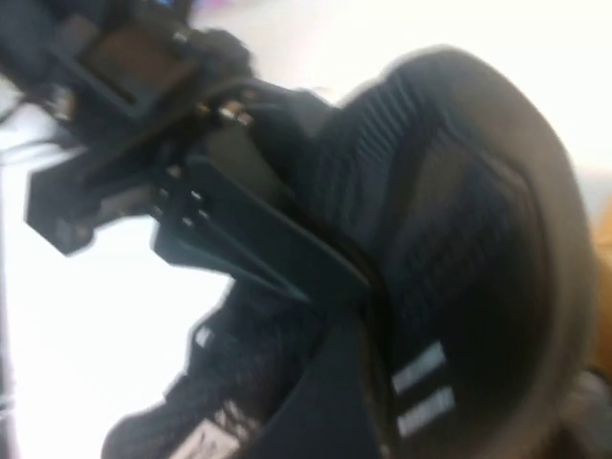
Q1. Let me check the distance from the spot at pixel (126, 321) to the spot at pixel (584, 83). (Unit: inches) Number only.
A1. 22.3

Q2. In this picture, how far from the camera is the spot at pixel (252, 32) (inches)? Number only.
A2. 34.6

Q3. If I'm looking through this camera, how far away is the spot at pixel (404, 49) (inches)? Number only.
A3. 30.1

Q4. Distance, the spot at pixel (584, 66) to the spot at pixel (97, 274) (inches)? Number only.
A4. 23.9

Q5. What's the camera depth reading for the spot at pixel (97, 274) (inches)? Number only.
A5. 26.0

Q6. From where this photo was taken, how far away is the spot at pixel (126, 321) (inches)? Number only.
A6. 24.0

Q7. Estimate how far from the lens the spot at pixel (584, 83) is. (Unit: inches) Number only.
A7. 25.6

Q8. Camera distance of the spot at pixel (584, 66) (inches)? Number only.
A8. 26.2

